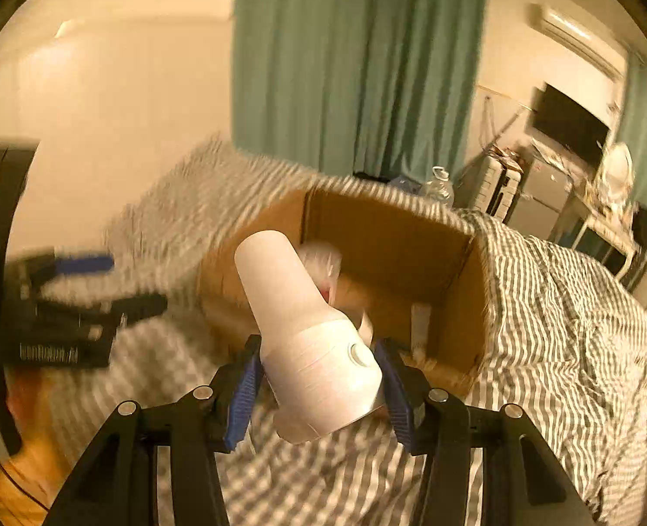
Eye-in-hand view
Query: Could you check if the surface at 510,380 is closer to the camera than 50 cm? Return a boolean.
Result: True
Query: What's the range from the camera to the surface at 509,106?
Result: Approx. 150.8 cm
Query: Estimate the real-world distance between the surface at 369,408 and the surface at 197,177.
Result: Approx. 71.6 cm
